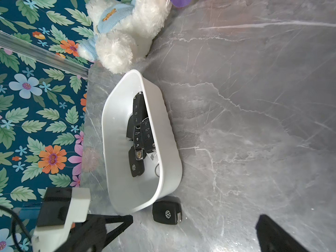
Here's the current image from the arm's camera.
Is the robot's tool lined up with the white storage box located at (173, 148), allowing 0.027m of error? No
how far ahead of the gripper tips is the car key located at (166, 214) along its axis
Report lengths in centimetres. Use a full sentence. The forward distance from the fingertips along the approach axis to the car key located at (166, 214) is 12.0cm.
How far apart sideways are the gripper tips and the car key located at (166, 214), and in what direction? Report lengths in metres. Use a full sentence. The TCP must translate sideways to align with the car key located at (166, 214), by 0.015m left.
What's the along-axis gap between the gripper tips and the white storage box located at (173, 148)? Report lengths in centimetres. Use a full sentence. The fingertips would draw level with the white storage box located at (173, 148) after a forward move of 16.9cm.
